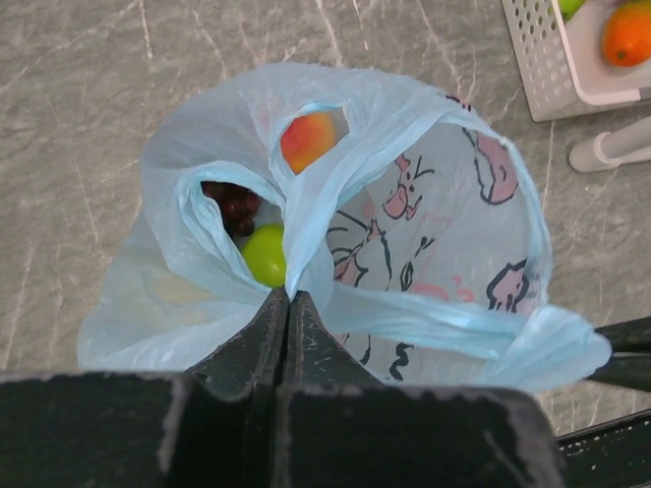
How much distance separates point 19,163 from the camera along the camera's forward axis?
413 mm

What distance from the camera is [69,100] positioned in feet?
1.397

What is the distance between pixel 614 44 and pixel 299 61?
343 mm

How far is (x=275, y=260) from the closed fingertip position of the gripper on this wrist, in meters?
0.224

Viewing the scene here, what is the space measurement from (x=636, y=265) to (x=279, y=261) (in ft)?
1.346

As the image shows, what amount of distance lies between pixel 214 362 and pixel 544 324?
113mm

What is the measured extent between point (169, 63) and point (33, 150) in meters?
0.159

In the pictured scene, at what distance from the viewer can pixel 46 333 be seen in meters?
0.403

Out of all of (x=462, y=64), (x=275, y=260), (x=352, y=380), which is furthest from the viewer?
(x=462, y=64)

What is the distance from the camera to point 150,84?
0.439 metres

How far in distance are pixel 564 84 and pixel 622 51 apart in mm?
112

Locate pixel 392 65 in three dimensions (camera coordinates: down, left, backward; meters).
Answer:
(-0.194, -0.072, -0.480)

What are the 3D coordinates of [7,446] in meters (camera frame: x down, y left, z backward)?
(0.014, 0.022, -0.030)

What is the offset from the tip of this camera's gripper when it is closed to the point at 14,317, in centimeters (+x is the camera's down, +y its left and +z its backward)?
(5.1, 28.2, -25.1)

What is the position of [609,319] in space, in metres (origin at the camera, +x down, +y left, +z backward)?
(0.084, -0.313, -0.489)

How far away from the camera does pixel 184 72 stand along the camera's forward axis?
1.461 feet

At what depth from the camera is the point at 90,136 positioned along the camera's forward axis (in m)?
0.426

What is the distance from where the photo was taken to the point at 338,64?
1.547 ft

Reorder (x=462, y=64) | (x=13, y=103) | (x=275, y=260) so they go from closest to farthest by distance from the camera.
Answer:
(x=275, y=260), (x=13, y=103), (x=462, y=64)

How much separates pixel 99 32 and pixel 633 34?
557 mm

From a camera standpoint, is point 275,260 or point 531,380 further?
point 275,260

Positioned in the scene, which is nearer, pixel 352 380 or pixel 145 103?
pixel 352 380

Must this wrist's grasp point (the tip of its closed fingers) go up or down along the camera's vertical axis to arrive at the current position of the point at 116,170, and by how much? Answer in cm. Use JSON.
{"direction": "up", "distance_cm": 9.1}

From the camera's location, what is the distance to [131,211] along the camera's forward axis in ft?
1.390

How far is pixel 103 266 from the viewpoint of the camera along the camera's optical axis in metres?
0.416

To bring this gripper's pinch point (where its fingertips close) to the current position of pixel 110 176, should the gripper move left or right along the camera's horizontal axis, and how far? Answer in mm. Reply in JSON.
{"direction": "left", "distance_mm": 201}

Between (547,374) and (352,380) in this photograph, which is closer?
(352,380)
